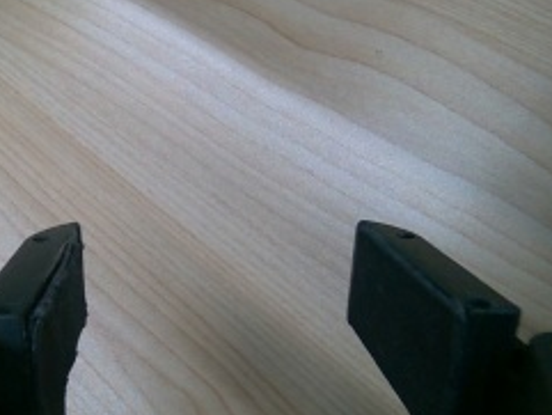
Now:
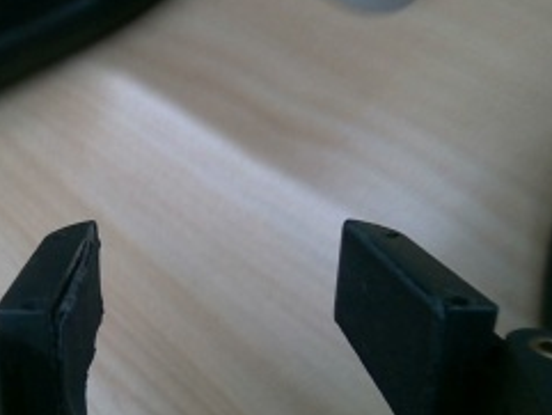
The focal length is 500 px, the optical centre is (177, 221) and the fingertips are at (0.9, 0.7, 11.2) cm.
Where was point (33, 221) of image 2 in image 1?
[20, 164]
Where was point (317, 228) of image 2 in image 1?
[345, 159]
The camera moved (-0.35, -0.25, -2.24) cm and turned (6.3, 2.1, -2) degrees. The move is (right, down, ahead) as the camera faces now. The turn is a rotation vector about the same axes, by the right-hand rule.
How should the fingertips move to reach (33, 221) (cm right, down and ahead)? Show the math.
Same point in image 1: (20, 164)
Lens distortion: small
Corrected for the turn = (20, 164) rotated by (-6.3, -2.1, 2) degrees = (2, 213)
Shift in x = 2 - 33 = -31 px
Pixels from centre = 2 - 177 = -175 px
Depth = (focal length * move right - pixels from centre * move ahead) / shift = (500 * (-0.35) - (-175) * (-2.24)) / (-31) = (-175 - 392) / (-31) = -567 / (-31) = 18.3 cm
Right of the camera = (x - centre x) * depth / focal length = (33 - 177) * 18.3 / 500 = -5.3 cm
Down from the camera = (y - centre y) * depth / focal length = (221 - 221) * 18.3 / 500 = 0.0 cm
Offset = (right, down, depth) - fingertips = (-5.3, 0.0, 18.3) - (0.9, 0.7, 11.2) = (-6.2, -0.7, 7.1) cm
Between the fingers? no
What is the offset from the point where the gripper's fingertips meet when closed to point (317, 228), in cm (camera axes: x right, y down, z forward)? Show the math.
Same point in image 1: (345, 159)
Lens distortion: small
Corrected for the turn = (345, 159) rotated by (-6.3, -2.1, 2) degrees = (325, 220)
Shift in x = 325 - 317 = 8 px, too small to triangulate
Estimated depth ~ 17.5 cm
Right of the camera = (x - centre x) * depth / focal length = (317 - 177) * 17.5 / 500 = 4.9 cm
Down from the camera = (y - centre y) * depth / focal length = (228 - 221) * 17.5 / 500 = 0.2 cm
Offset = (right, down, depth) - fingertips = (4.9, 0.2, 17.5) - (0.9, 0.7, 11.2) = (4.0, -0.5, 6.3) cm
Between the fingers? no
